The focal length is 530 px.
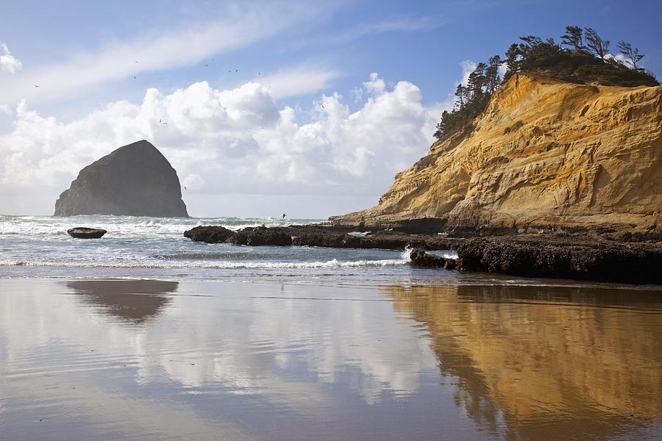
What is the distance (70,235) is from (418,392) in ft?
108

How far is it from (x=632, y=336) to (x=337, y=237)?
2144 centimetres

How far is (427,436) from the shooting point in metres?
3.04

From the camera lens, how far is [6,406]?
3.42 meters

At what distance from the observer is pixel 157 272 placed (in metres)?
15.2

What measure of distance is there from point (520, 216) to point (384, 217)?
14.3 meters

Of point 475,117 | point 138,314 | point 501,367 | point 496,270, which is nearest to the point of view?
point 501,367

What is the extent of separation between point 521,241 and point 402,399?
1632 centimetres

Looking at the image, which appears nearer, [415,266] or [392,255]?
[415,266]

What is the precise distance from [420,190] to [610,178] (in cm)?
1787

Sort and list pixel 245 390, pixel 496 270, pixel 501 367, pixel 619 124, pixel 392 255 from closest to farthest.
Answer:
pixel 245 390
pixel 501 367
pixel 496 270
pixel 392 255
pixel 619 124

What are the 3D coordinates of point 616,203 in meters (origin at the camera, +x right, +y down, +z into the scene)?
(15.24, -0.92, 28.14)

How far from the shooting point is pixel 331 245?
27.1m

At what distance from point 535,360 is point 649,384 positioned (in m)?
0.95

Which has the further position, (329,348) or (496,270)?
(496,270)

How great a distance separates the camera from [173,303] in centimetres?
852

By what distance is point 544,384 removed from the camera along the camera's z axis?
409cm

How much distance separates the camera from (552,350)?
5281 mm

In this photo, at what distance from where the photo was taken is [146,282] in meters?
12.1

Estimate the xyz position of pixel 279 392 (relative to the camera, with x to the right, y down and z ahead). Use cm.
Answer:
(-37, 124, 379)

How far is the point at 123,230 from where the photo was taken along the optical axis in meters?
43.2

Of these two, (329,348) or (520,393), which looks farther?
(329,348)

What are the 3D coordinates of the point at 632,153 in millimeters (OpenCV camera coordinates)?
(16209, -3582, 28328)
